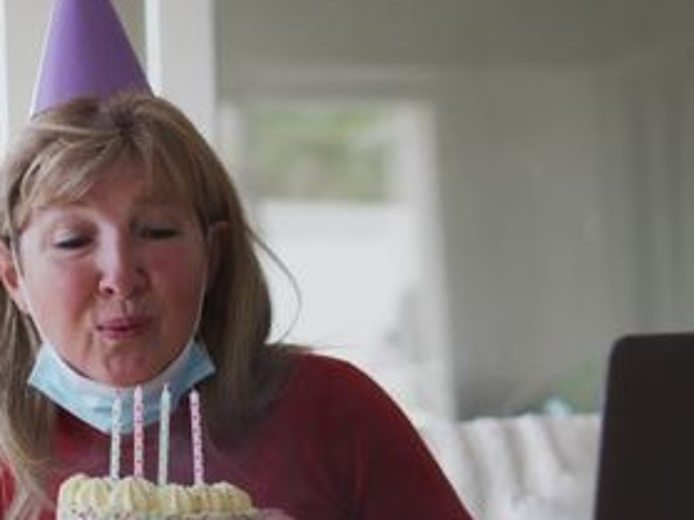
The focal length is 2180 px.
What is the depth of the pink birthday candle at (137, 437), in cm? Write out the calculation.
Endpoints: (138, 386), (138, 478)
Real size ~ 6.1 cm
Size in pixels = 478 - 386 = 92 px
Depth = focal length * real size / size in pixels = 2180 * 6.1 / 92 = 144.5 cm
